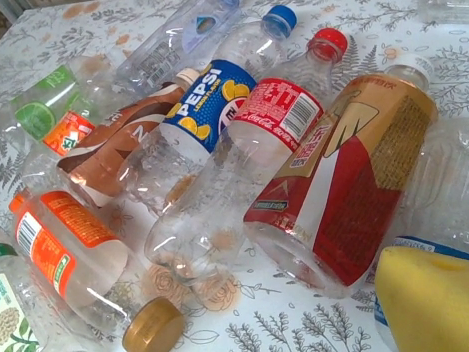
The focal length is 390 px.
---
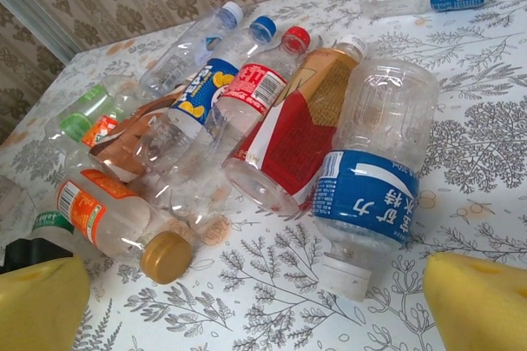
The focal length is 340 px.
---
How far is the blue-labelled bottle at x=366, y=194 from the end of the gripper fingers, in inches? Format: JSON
{"answer_in": 5.1}
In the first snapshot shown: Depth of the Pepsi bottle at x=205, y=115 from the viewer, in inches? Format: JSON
{"answer_in": 12.4}
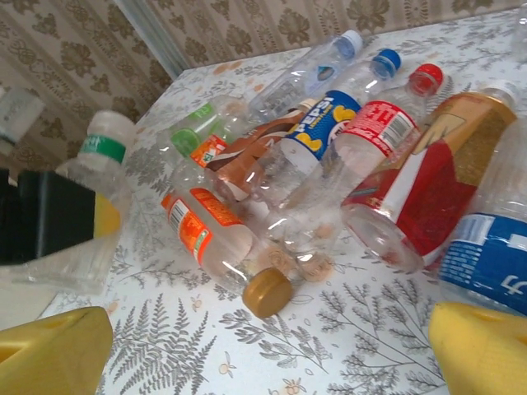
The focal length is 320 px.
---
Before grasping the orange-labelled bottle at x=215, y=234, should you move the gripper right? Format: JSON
{"answer": false}
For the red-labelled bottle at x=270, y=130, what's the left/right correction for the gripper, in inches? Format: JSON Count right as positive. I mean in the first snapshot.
{"right_in": 2.6}
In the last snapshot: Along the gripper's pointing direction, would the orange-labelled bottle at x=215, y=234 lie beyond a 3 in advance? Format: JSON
{"answer": true}
